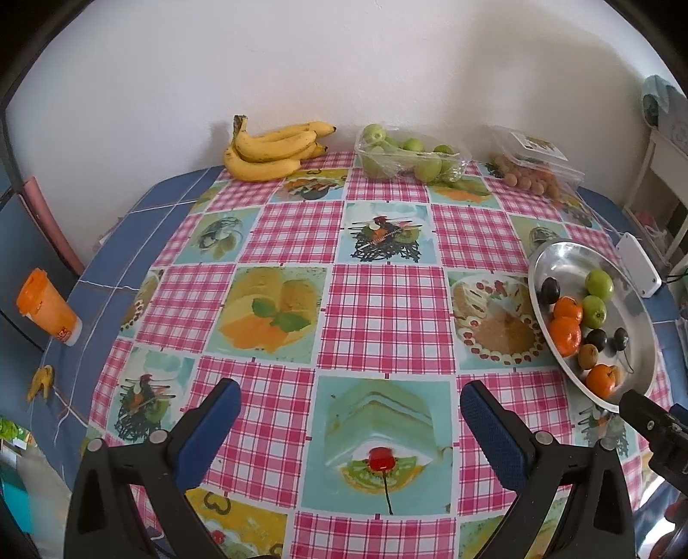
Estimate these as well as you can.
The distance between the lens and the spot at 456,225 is 0.327 m.
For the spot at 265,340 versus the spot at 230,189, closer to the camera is the spot at 265,340.
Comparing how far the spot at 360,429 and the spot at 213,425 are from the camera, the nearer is the spot at 213,425.
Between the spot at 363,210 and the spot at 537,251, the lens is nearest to the spot at 537,251.
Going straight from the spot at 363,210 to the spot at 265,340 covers 0.222 m.
